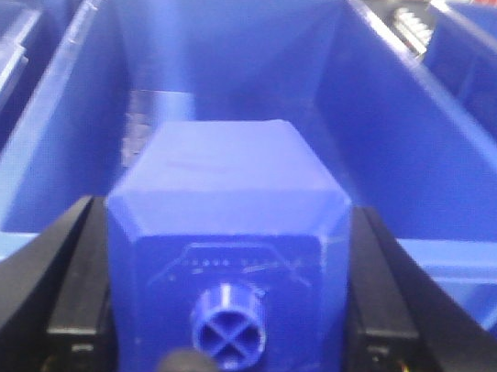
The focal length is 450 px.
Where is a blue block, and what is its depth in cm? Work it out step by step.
Position in the image: (230, 217)
Edge pixels: (108, 247), (347, 247)
Size in the image = 347 − 108 = 239 px
Physical size ≈ 4.2 cm
Depth = focal length × physical size / size in the image = 450 × 4.2 / 239 = 7.9 cm
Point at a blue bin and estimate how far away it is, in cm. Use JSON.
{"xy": [159, 48], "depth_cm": 64.5}
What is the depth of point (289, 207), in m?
0.080
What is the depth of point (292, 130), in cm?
12.6
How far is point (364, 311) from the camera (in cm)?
7.8
